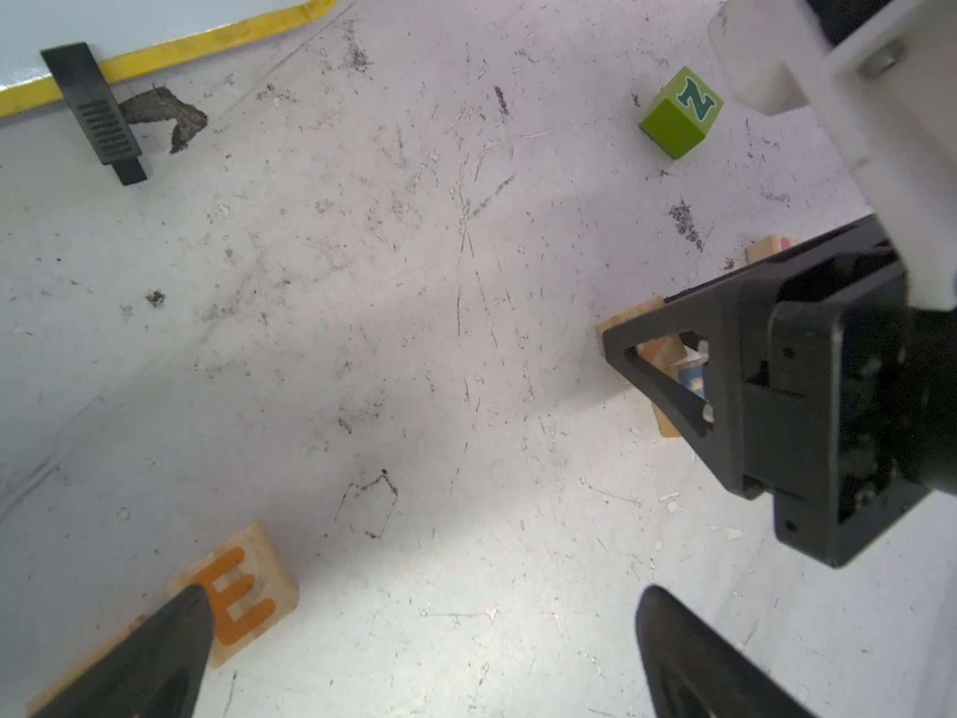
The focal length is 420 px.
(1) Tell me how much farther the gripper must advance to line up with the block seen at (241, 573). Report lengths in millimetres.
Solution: around 34 millimeters
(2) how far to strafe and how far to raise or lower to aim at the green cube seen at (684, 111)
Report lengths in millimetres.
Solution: 133 millimeters to the right and 102 millimeters up
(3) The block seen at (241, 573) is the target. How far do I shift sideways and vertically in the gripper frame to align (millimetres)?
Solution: 62 millimeters to the left and 30 millimeters down
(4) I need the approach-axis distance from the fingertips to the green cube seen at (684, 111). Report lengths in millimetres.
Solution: around 191 millimeters
